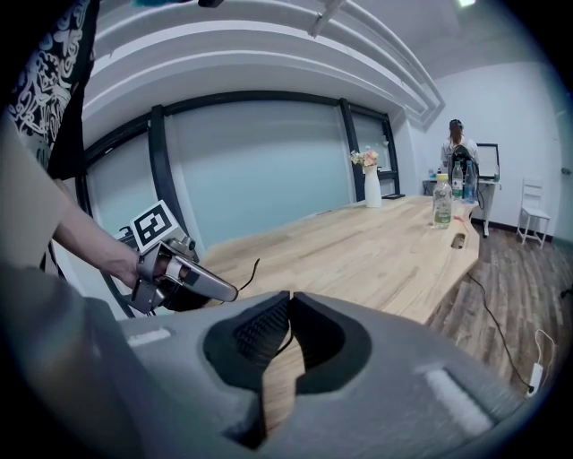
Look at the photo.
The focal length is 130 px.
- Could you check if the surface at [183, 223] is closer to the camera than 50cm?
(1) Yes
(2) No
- 2
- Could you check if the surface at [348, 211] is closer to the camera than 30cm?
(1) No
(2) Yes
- 1
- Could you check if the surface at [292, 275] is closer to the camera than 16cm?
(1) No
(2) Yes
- 1
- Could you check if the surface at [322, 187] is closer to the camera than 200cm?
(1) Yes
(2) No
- 1
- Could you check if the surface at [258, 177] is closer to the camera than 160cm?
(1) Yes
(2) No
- 1
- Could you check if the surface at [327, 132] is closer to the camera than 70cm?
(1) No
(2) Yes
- 1
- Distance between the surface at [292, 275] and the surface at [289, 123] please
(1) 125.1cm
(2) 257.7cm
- 1
